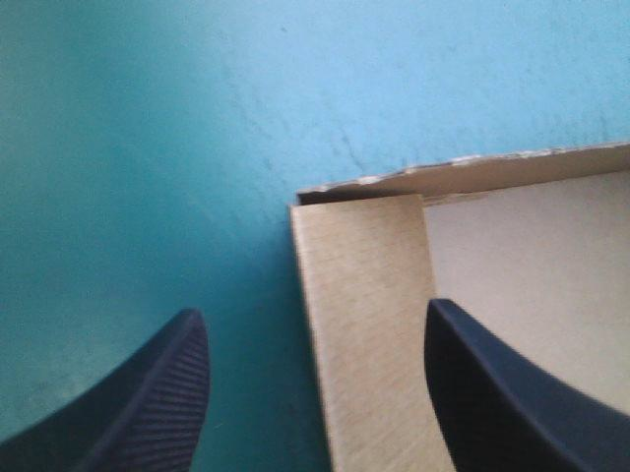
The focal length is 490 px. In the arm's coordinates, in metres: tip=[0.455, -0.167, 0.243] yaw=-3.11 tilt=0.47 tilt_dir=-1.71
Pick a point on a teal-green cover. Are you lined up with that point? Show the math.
Teal-green cover: at (148, 147)
Spot straight below the gripper: (290, 294)
Error right in the image ≈ -0.080 m
Error up in the image ≈ 0.088 m
Image right, in the arm's axes = (cos(yaw), sin(yaw)) = (cos(-3.11), sin(-3.11)) = (-1.000, -0.032)
Image up, in the arm's axes = (-sin(yaw), cos(yaw)) = (0.032, -1.000)
Move = error right · image right + error up · image up = -0.080 · (-1.000, -0.032) + 0.088 · (0.032, -1.000) = (0.083, -0.085) m
Goal = tip + move = (0.455, -0.167) + (0.083, -0.085) = (0.538, -0.252) m
Distance to move = √(0.083² + (-0.085)²) = 0.119 m
Lined up (within 0.02 m)? 0.119 ≥ 0.02, so no
